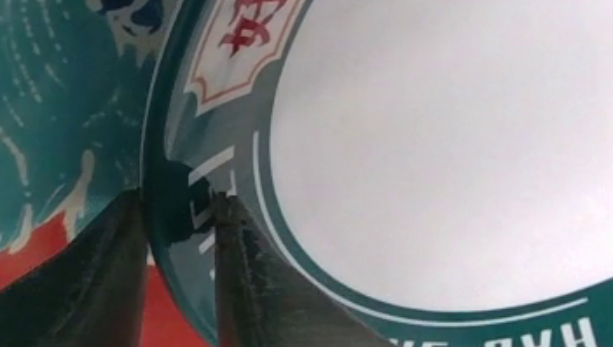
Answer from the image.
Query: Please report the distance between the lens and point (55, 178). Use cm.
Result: around 14.1 cm
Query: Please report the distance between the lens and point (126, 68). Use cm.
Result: around 13.3 cm
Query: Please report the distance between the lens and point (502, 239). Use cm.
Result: around 20.8 cm
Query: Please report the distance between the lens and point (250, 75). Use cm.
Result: around 13.9 cm
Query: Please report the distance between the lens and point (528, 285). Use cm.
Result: around 22.0 cm
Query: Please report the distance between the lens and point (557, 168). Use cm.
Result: around 19.6 cm
